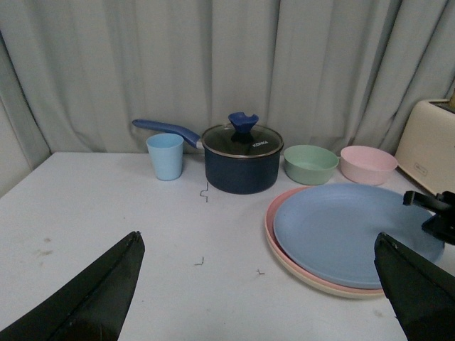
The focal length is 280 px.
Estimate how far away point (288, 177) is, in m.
0.634
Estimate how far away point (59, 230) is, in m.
0.474
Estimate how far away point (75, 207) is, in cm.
52.8
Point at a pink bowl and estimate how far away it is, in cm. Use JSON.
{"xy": [365, 170], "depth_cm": 59.5}
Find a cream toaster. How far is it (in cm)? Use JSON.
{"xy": [425, 152], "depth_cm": 58.8}
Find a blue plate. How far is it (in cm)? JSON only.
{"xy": [328, 226], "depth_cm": 47.5}
